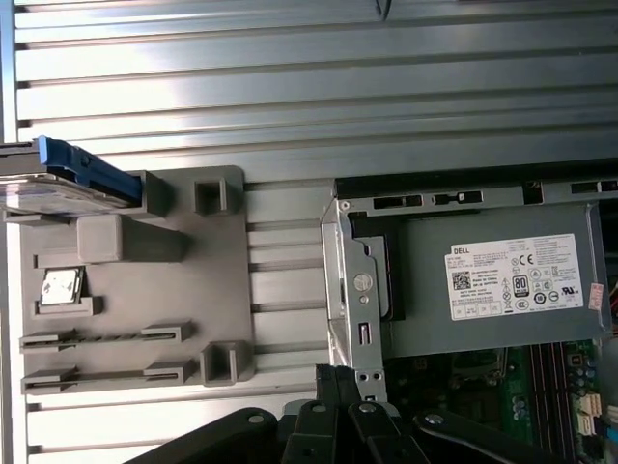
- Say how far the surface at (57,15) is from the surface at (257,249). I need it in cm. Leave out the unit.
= 31.3
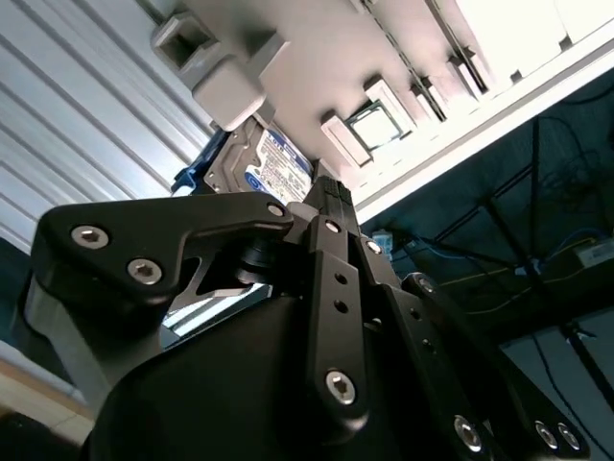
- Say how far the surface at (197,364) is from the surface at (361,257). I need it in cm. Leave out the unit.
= 6.8
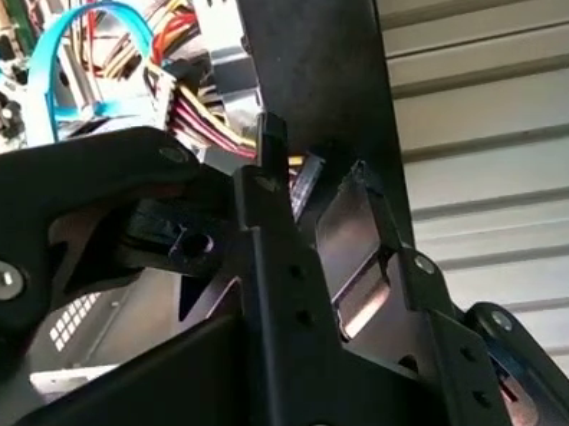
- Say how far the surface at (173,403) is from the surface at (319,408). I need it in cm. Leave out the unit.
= 1.8
